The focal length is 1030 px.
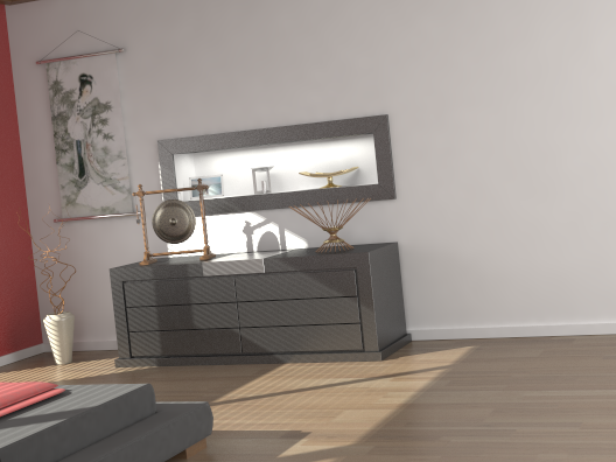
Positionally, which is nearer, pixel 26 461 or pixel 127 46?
pixel 26 461

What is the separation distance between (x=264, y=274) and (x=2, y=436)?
8.42 ft

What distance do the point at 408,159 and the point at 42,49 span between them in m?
2.72

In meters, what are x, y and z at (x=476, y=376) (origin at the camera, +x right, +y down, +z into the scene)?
(0.83, 0.72, 5.09)

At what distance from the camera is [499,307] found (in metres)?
6.01

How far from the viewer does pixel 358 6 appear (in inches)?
243

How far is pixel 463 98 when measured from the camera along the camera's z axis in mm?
5972

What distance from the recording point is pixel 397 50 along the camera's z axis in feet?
20.0

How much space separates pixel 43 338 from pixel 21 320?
254 mm

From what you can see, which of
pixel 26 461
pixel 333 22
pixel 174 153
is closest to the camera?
pixel 26 461

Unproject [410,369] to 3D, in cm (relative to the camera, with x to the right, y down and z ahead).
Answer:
(54, 72, 543)

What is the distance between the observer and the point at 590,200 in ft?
18.8

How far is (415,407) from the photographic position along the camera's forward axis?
4.61 meters

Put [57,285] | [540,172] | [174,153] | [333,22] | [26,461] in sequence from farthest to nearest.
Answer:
1. [57,285]
2. [174,153]
3. [333,22]
4. [540,172]
5. [26,461]

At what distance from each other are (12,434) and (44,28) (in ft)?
13.5

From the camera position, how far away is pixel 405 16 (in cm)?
607

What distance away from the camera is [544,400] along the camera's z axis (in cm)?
447

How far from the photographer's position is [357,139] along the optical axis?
653 centimetres

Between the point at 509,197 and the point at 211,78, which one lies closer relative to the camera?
the point at 509,197

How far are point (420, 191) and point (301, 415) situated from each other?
1.92 m

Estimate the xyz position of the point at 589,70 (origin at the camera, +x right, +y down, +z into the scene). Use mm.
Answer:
(1571, -894, 5664)

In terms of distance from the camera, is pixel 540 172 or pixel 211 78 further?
pixel 211 78

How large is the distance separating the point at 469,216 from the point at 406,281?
0.57 metres
